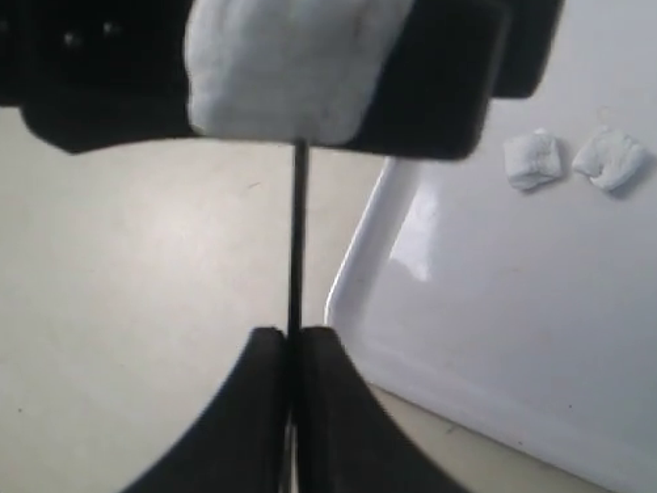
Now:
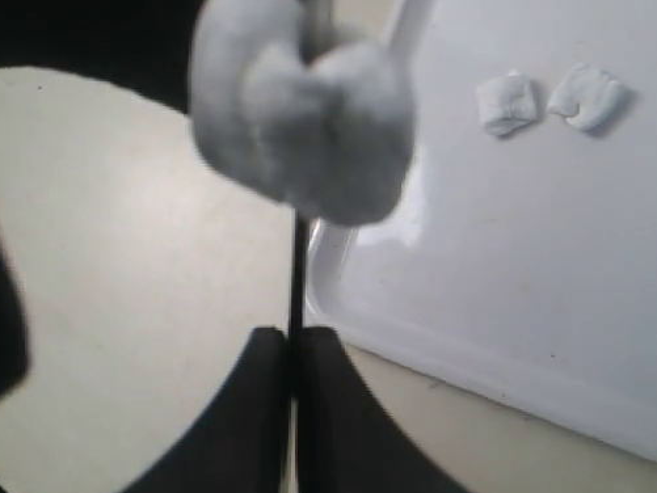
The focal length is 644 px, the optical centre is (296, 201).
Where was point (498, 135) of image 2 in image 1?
[523, 189]
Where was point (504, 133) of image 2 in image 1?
[528, 187]
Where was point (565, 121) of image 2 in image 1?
[589, 180]
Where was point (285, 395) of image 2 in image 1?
on the gripper
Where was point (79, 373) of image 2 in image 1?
[95, 395]
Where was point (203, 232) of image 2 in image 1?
[228, 264]
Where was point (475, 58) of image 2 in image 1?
[503, 115]
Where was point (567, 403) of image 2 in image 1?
[583, 454]
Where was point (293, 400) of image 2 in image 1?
on the gripper
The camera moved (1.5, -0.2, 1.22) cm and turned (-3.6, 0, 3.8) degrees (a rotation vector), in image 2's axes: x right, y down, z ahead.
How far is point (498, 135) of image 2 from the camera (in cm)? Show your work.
In image 1: (523, 189)
Lens distortion: small
Corrected for the turn = (523, 189) rotated by (3.6, 0, -3.8) degrees = (521, 133)
Shift in x = 521 − 498 = 23 px
Pixels from centre = 521 − 296 = 225 px
Depth = (focal length × move right − pixels from centre × move ahead) / shift = (644 × 1.5 − 225 × 1.22) / 23 = (966 − 274.5) / 23 = 691.5 / 23 = 30.1 cm
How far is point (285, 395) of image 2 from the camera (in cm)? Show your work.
In image 1: it moves with the camera, so can't triangulate
Depth ≈ 9.3 cm
